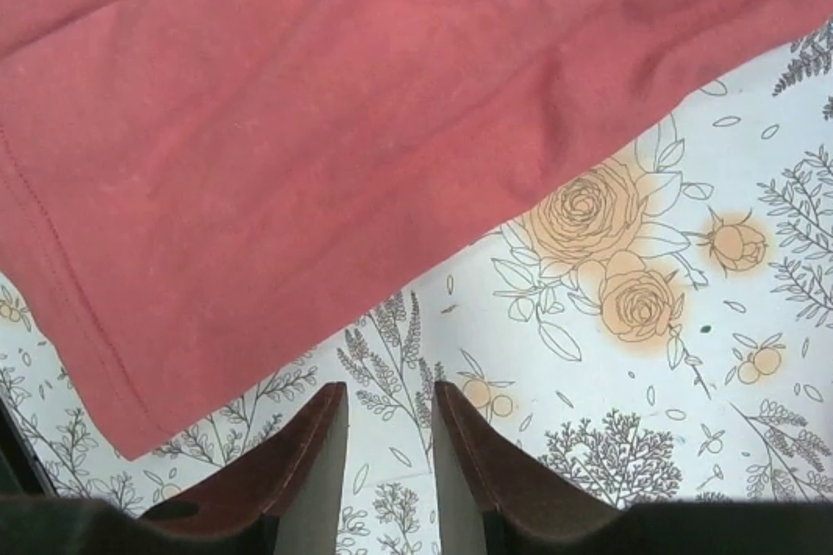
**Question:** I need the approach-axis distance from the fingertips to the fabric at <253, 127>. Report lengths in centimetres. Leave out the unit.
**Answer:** 10.5

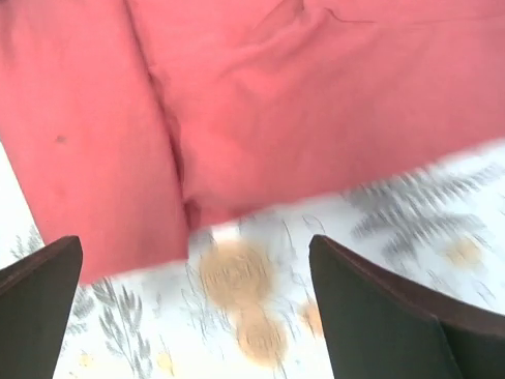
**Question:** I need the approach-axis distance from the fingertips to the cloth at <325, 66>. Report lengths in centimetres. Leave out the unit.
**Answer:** 10.6

